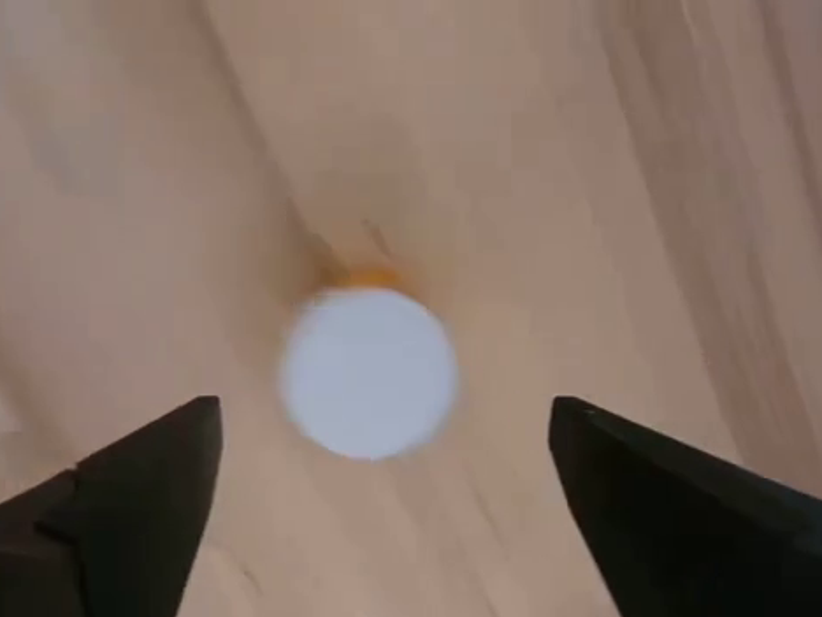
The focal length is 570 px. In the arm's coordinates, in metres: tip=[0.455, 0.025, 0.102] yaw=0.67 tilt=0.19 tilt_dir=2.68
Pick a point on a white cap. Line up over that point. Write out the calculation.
White cap: pixel (369, 371)
Spot straight below the gripper: (389, 371)
Offset right in the image ≈ -0.004 m
Offset up in the image ≈ 0.000 m
Image right, in the arm's axes = (cos(yaw), sin(yaw)) = (cos(0.67), sin(0.67)) = (0.784, 0.621)
Image up, in the arm's axes = (-sin(yaw), cos(yaw)) = (-0.621, 0.784)
Move = offset right × image right + offset up × image up = -0.004 × (0.784, 0.621) + 0.000 × (-0.621, 0.784) = (-0.003, -0.002) m
Goal = tip + move = (0.455, 0.025) + (-0.003, -0.002) = (0.452, 0.023) m
Length of the move = √((-0.003)² + (-0.002)²) = 0.004 m
Lined up before the move (within 0.02 m)? 0.004 < 0.02, so yes
